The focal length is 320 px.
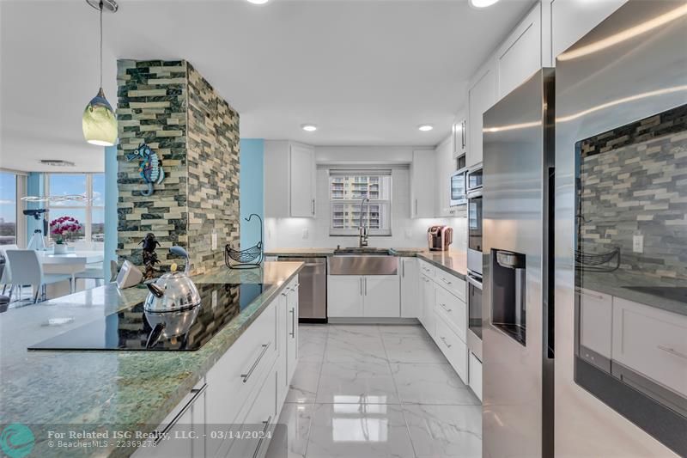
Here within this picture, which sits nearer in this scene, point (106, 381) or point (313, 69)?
point (106, 381)

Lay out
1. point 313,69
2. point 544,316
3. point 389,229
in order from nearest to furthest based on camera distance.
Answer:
point 544,316, point 313,69, point 389,229

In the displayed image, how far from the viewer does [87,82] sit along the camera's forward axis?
99.0 inches

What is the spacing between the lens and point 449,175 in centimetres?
370

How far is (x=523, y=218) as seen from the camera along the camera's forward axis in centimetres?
111

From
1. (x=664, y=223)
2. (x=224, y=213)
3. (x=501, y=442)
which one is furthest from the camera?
(x=224, y=213)

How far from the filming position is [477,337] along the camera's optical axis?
2.05m

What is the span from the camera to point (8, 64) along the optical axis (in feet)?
7.25

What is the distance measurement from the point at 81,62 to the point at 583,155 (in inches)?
114

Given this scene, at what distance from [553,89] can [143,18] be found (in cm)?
193

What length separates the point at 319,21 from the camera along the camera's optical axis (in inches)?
65.9

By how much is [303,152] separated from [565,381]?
381 centimetres

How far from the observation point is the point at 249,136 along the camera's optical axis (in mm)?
3889

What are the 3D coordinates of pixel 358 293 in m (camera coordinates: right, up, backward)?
(0.18, -0.79, -3.92)

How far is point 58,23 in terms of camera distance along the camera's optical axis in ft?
5.59

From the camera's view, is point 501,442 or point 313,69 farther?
point 313,69

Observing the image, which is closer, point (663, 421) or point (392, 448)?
point (663, 421)

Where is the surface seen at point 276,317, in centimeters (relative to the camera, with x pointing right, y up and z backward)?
(-38, -49, -178)

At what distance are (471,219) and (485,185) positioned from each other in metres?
0.66

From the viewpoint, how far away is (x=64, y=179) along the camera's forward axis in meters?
7.04

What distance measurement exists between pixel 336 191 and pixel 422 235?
4.65 feet

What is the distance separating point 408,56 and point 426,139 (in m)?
2.07

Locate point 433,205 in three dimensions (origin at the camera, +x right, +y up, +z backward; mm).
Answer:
(1204, 311, -4281)
